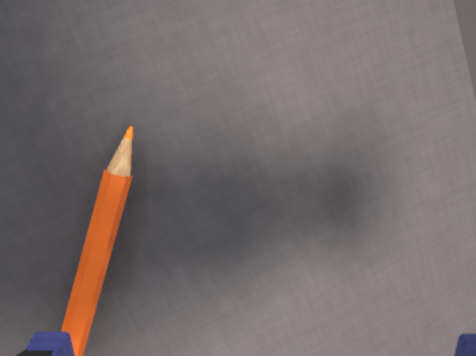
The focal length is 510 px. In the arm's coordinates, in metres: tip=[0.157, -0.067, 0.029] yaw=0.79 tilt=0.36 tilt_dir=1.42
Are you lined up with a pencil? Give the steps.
Pencil: at (95, 260)
Going straight down, the gripper lands at: (214, 249)
Offset right in the picture: about -0.035 m
Offset up in the picture: about 0.004 m
Picture right, in the arm's axes = (cos(yaw), sin(yaw)) = (cos(0.79), sin(0.79)) = (0.704, 0.710)
Picture up, in the arm's axes = (-sin(yaw), cos(yaw)) = (-0.710, 0.704)
Move = offset right * picture right + offset up * picture up = -0.035 * (0.704, 0.710) + 0.004 * (-0.710, 0.704) = (-0.027, -0.022) m
New position = tip + move = (0.157, -0.067) + (-0.027, -0.022) = (0.130, -0.089) m
Distance to move = sqrt((-0.027)^2 + (-0.022)^2) = 0.035 m
Lined up (within 0.02 m)? 0.035 >= 0.02, so no
